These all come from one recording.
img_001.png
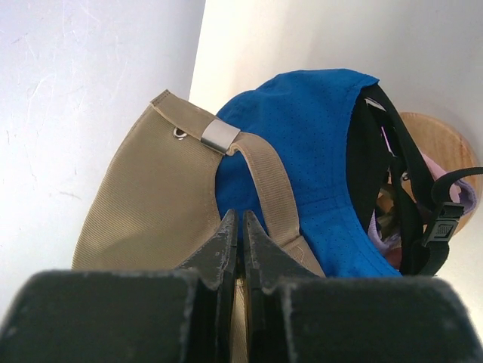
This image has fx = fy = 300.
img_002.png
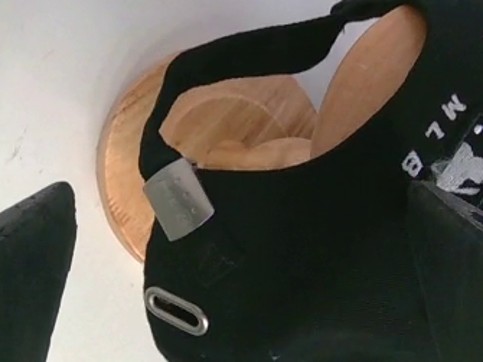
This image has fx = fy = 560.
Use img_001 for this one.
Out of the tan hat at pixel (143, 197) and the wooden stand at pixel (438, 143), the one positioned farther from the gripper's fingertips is the wooden stand.
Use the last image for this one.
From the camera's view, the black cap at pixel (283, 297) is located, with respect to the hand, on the right.
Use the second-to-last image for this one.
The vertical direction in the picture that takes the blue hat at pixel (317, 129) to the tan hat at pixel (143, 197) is down.
